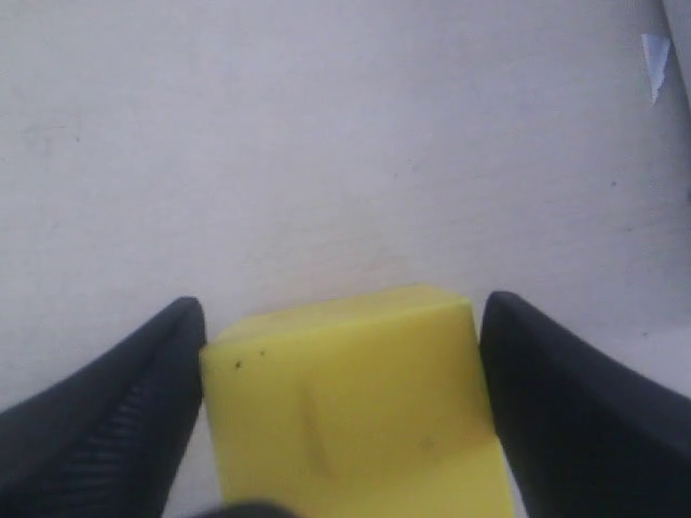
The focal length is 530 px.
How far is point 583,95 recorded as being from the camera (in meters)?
0.185

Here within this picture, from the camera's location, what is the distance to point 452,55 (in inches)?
7.30

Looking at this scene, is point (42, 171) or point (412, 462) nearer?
point (412, 462)

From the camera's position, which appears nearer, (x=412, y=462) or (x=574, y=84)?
(x=412, y=462)

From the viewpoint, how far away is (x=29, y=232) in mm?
173

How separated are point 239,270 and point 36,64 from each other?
99mm

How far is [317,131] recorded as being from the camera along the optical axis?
0.592 feet

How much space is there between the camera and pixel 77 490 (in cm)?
6.4

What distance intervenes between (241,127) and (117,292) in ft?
0.221

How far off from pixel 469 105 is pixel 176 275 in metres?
0.114

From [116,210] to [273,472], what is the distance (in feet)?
0.348

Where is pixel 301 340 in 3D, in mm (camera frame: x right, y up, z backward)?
(-9, -22, -112)

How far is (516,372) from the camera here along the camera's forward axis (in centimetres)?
9.7

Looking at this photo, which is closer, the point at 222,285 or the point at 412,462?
the point at 412,462

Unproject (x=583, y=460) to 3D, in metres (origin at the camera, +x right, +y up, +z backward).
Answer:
(0.033, -0.031, -0.073)

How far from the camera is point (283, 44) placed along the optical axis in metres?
0.185

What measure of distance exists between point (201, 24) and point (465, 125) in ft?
0.320

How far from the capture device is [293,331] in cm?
11.3

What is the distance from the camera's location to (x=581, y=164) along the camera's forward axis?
181 millimetres

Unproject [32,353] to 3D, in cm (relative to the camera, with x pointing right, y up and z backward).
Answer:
(-9.7, -3.7, -16.8)

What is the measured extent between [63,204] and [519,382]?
5.94 inches
